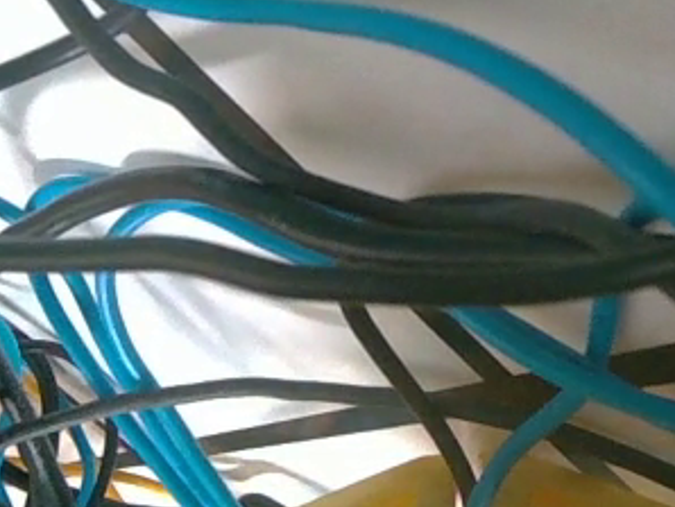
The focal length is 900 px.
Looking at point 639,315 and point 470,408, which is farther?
point 470,408

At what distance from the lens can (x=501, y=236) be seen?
2.52 inches

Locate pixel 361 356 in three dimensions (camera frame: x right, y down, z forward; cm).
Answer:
(0.3, 1.1, 10.0)

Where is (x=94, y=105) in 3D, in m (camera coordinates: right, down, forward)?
(-0.022, -0.014, 0.085)

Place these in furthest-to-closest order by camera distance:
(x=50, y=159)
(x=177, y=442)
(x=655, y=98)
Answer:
(x=177, y=442) > (x=50, y=159) > (x=655, y=98)

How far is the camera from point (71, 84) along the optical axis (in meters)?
0.084

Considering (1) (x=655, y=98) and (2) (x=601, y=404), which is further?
(2) (x=601, y=404)

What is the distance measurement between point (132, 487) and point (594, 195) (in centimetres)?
12.5

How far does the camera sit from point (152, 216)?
0.322 ft

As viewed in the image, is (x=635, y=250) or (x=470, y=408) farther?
(x=470, y=408)

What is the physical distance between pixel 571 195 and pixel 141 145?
4.3 centimetres

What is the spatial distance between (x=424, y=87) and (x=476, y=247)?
0.044ft

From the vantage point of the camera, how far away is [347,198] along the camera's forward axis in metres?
0.072

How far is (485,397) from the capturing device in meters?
0.086

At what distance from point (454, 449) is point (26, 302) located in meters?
0.071

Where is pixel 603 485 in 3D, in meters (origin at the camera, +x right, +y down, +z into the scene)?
(0.024, 0.021, 0.081)

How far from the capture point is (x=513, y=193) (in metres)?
0.063

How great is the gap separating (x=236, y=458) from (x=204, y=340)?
0.028 m

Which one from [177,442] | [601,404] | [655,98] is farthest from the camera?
[177,442]

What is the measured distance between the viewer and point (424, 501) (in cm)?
8.1

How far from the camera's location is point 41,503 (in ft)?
0.484

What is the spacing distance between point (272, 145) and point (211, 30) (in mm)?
11

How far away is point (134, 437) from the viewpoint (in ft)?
0.450
